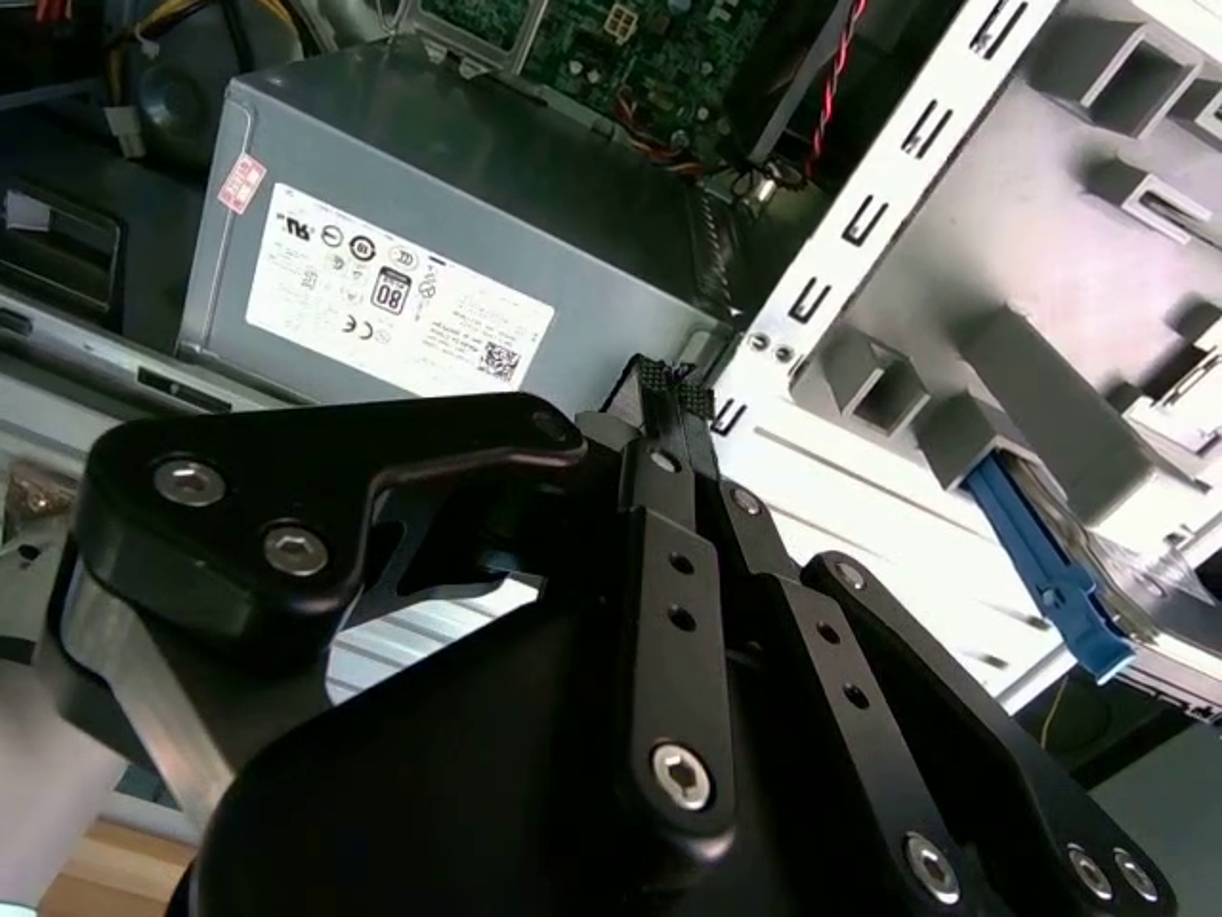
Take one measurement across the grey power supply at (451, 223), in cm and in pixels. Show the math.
Actual size ≈ 16.3 cm
Edge pixels: (206, 214), (719, 234)
Size in the image = sqrt((719 - 206)^2 + (234 - 214)^2) = 513 px
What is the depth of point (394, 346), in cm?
21.3
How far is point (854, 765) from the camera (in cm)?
7.1
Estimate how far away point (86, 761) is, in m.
0.38
